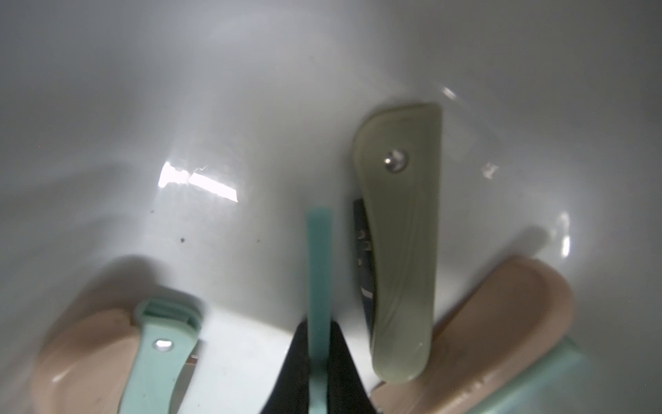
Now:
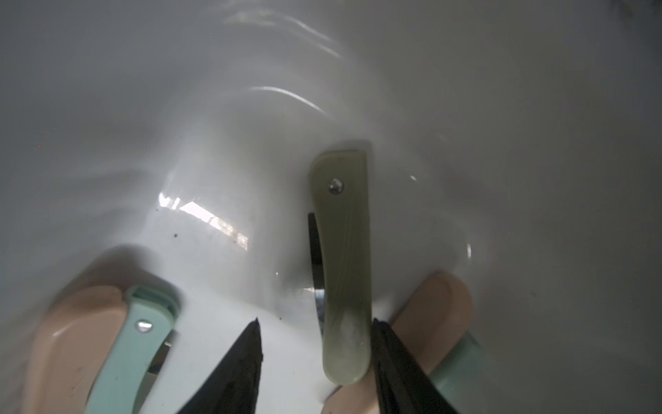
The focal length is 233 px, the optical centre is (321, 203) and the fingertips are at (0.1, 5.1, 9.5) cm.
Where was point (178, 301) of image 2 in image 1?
[199, 310]
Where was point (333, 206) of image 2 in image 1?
[391, 189]
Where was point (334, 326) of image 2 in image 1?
[387, 327]
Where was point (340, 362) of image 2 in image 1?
[393, 361]
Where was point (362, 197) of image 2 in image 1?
[432, 175]
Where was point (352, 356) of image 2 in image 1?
[408, 355]
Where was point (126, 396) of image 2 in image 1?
[158, 409]
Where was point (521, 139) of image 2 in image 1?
out of view
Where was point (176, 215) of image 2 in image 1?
[178, 216]
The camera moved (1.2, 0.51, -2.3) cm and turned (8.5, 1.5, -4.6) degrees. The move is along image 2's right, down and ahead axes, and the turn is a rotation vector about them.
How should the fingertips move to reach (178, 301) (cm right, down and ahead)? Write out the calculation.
In image 1: (199, 310)
Lens distortion: small
Corrected for the turn = (199, 310) rotated by (-8.5, -1.5, 4.6) degrees = (170, 345)
Shift in y = 345 − 301 = 44 px
Pixels from centre = 345 − 203 = 142 px
Depth = (focal length × move down − pixels from centre × move ahead) / shift = (233 × 0.51 − 142 × (-2.3)) / 44 = (118.83 − (-326.6)) / 44 = 445.43 / 44 = 10.1 cm
Right of the camera ≈ -6.2 cm
Down from the camera ≈ 4.0 cm
From the fingertips = (right, down, depth) − fingertips = (-6.2, 4.0, 10.1) − (0.1, 5.1, 9.5) = (-6.3, -1.1, 0.6) cm
Between the fingers? no
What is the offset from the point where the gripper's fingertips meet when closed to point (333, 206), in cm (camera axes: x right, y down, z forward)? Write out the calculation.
In image 1: (391, 189)
Lens distortion: small
Corrected for the turn = (391, 189) rotated by (-8.5, -1.5, 4.6) degrees = (384, 229)
Shift in x = 384 − 333 = 51 px
Pixels from centre = 384 − 321 = 63 px
Depth = (focal length × move right − pixels from centre × move ahead) / shift = (233 × 1.2 − 63 × (-2.3)) / 51 = (279.6 − (-144.9)) / 51 = 424.5 / 51 = 8.3 cm
Right of the camera = (x − centre x) × depth / focal length = (333 − 321) × 8.3 / 233 = 0.4 cm
Down from the camera = (y − centre y) × depth / focal length = (206 − 203) × 8.3 / 233 = 0.1 cm
From the fingertips = (right, down, depth) − fingertips = (0.4, 0.1, 8.3) − (0.1, 5.1, 9.5) = (0.3, -5.0, -1.2) cm
Between the fingers? no
